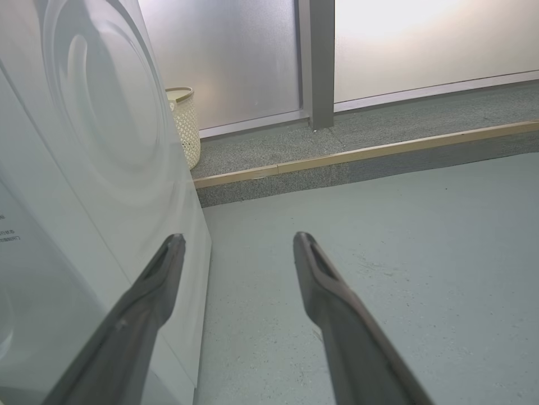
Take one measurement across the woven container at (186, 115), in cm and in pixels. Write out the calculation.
Physical span ~ 25.3 cm
Edges: (178, 87), (199, 158)
Apparent span = sqrt((199 - 178)**2 + (158 - 87)**2) = 74 px
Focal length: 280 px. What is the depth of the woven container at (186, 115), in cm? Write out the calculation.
Depth = focal length * physical span / apparent span = 280 * 25.3 / 74 = 95.7 cm
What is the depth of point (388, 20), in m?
0.98
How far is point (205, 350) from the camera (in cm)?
57.7
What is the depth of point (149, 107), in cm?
46.4
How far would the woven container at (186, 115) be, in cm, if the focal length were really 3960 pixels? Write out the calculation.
Depth = focal length * physical span / apparent span = 3960 * 25.3 / 74 = 1353.9 cm
